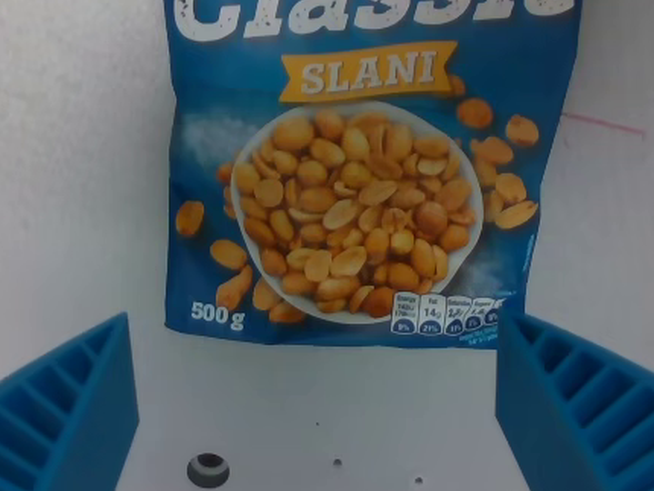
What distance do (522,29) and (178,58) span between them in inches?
3.76

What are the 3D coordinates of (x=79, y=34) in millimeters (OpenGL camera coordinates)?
(-71, 61, -267)

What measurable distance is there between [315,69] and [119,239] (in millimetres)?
86

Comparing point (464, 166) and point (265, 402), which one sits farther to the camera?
point (265, 402)

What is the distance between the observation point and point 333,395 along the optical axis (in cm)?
31.8

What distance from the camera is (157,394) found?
1.036ft

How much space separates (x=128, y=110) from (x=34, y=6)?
0.038 m

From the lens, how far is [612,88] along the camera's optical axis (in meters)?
0.279

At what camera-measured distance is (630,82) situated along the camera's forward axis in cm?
27.8

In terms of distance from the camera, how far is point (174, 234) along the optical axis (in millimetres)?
289

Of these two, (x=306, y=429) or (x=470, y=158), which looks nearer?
(x=470, y=158)

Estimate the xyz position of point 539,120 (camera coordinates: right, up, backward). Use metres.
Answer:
(0.059, 0.035, -0.259)

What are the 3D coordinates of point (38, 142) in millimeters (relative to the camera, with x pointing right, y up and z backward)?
(-87, 31, -279)

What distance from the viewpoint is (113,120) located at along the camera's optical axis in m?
0.277

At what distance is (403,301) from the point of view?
0.289m

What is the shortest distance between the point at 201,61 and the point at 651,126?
137 mm

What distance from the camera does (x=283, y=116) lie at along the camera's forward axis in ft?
0.868

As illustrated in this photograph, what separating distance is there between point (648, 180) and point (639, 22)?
49 millimetres

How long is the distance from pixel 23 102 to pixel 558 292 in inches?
7.06

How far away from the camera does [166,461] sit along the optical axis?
12.91 inches
